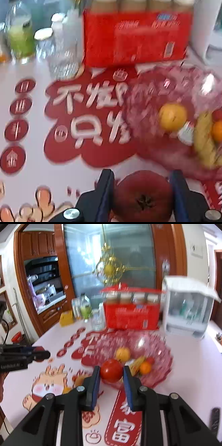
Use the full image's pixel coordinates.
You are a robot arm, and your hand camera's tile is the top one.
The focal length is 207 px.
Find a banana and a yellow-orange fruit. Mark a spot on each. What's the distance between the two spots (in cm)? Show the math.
Banana: at (206, 141), depth ≈ 34.1 cm
Yellow-orange fruit: at (173, 116), depth ≈ 36.0 cm
Difference in the image plane ≈ 7.0 cm
Depth difference = 36.0 − 34.1 = 1.9 cm
Distance = √(difference in the image plane² + depth difference²) = √(7.0² + 1.9²) = 7.3 cm
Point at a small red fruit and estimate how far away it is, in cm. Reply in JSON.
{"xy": [220, 115], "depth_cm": 38.9}
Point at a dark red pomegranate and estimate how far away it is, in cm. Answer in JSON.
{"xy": [142, 205], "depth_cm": 9.9}
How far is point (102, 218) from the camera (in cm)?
8.6
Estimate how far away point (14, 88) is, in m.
0.438
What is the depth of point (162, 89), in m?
0.430
